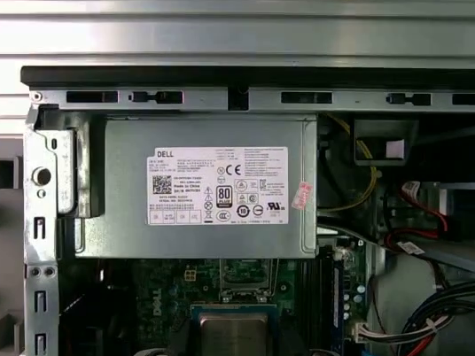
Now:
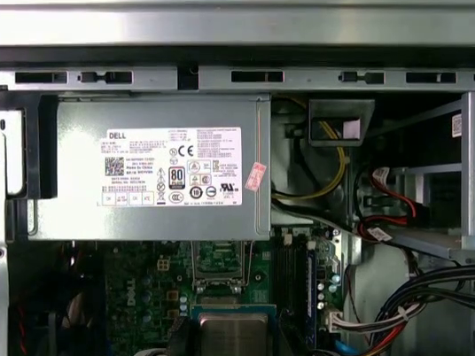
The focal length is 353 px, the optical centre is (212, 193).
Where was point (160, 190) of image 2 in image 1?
[208, 209]
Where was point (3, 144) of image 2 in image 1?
[55, 164]
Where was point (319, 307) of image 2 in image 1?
[345, 318]
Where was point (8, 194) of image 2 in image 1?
[59, 213]
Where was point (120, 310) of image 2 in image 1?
[145, 320]
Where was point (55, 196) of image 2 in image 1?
[103, 214]
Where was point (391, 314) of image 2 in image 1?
[419, 326]
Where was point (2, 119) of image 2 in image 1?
[53, 139]
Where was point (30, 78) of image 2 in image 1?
[81, 97]
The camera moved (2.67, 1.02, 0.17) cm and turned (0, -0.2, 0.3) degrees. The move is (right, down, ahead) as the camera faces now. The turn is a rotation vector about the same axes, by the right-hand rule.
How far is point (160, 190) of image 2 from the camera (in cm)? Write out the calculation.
Same point in image 1: (208, 209)
Lens distortion: small
With the camera's turn undone = (208, 209) rotated by (0, 0.2, -0.3) degrees = (209, 209)
Parallax in x = 209 - 160 = 49 px
Pixels from centre = 209 - 212 = -3 px
Depth = (focal length * move right - pixels from centre * move ahead) / parallax = (353 * 2.67 - (-3) * 0.17) / 49 = (942.51 - (-0.51)) / 49 = 943.02 / 49 = 19.2 cm
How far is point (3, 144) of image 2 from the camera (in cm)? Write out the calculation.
Same point in image 1: (55, 164)
Lens distortion: small
With the camera's turn undone = (55, 164) rotated by (0, 0.2, -0.3) degrees = (56, 165)
Parallax in x = 56 - 3 = 53 px
Pixels from centre = 56 - 212 = -156 px
Depth = (focal length * move right - pixels from centre * move ahead) / parallax = (353 * 2.67 - (-156) * 0.17) / 53 = (942.51 - (-26.52)) / 53 = 969.03 / 53 = 18.3 cm
